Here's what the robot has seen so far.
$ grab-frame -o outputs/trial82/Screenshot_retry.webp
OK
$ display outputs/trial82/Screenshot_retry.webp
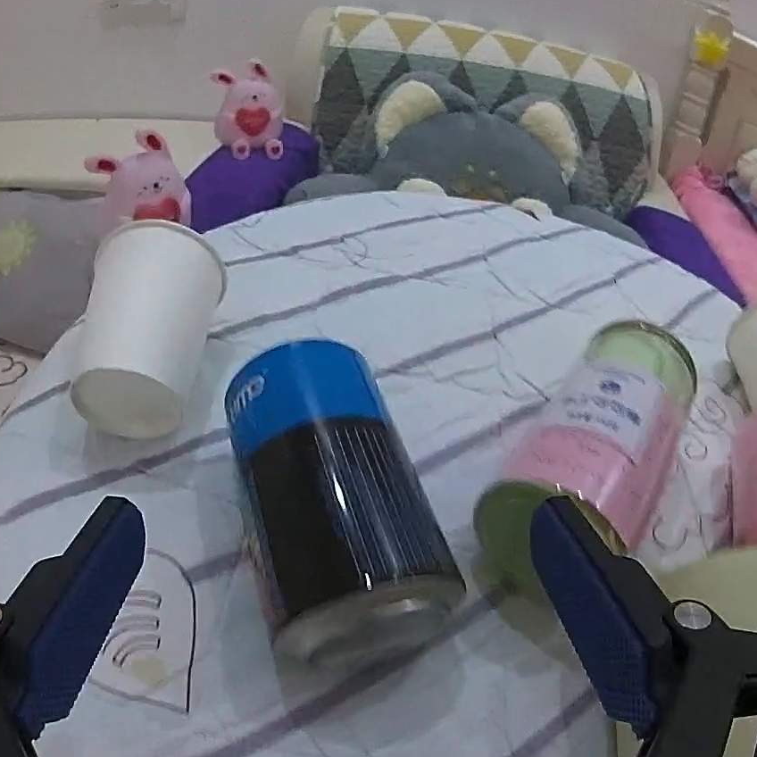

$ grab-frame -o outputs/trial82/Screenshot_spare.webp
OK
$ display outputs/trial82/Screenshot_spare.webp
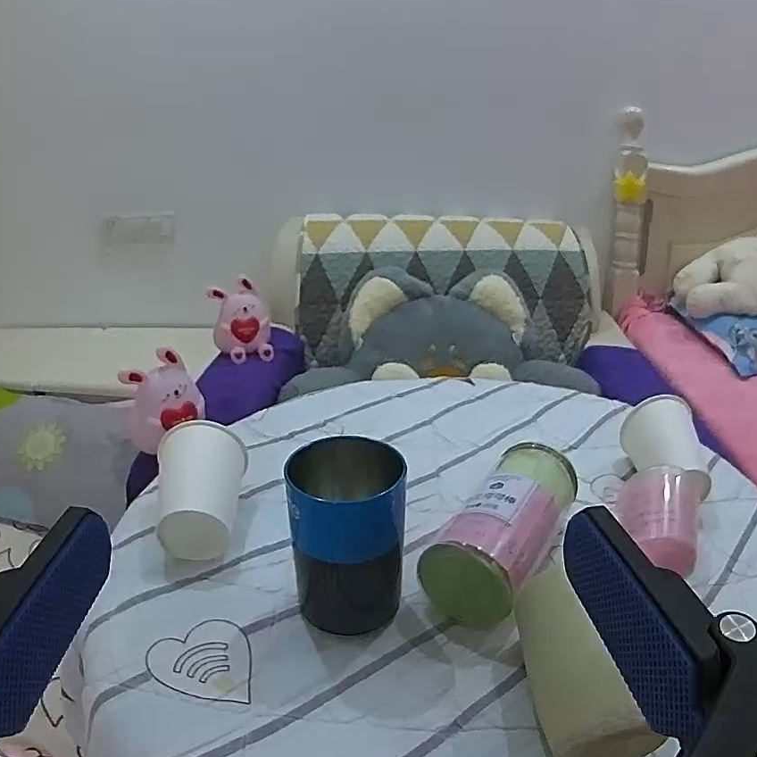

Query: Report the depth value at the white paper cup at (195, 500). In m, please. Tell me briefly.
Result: Approximately 0.356 meters.
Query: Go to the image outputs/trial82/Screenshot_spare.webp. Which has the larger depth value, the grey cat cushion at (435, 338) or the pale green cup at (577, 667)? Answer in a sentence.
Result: The more distant is the grey cat cushion.
